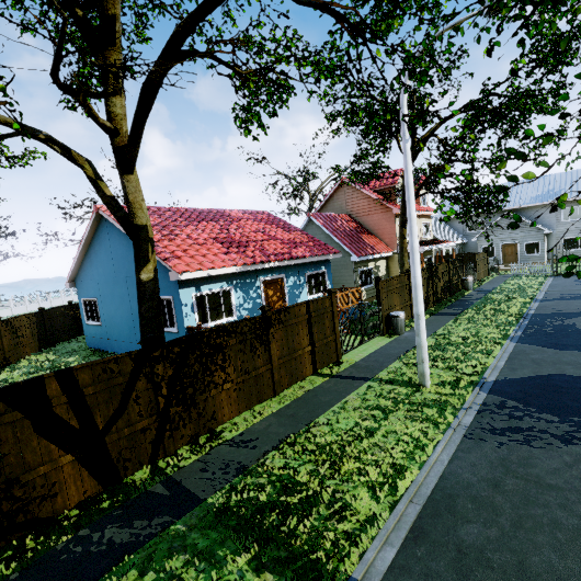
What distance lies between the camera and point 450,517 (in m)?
5.11

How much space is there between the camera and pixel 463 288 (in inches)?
992

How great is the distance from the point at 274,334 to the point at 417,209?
21.9m

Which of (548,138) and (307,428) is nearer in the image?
(548,138)

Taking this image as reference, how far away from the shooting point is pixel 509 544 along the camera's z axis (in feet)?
14.9

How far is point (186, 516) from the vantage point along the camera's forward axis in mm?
5738

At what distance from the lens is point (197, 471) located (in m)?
6.93

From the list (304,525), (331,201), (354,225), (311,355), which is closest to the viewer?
(304,525)

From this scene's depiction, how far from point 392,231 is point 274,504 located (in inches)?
913

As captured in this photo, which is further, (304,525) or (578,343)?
(578,343)

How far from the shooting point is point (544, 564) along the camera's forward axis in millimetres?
4186

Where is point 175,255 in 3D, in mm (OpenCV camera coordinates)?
(-4305, -1314, 13466)

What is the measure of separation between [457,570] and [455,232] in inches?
1637

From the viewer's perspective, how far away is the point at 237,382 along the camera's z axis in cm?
902

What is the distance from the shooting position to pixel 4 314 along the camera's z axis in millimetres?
50356

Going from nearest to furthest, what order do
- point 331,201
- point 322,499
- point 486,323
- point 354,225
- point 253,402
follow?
point 322,499, point 253,402, point 486,323, point 354,225, point 331,201

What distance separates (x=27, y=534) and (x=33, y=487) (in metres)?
0.77

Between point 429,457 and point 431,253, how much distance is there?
27.8m

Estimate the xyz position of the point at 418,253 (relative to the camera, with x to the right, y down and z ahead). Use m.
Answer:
(3.41, -0.98, 9.22)

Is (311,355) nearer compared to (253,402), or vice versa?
(253,402)

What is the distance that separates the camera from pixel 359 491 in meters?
5.89

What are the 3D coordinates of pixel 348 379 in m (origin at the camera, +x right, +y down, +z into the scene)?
(1.80, 2.75, 10.76)

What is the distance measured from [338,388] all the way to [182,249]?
8.25m
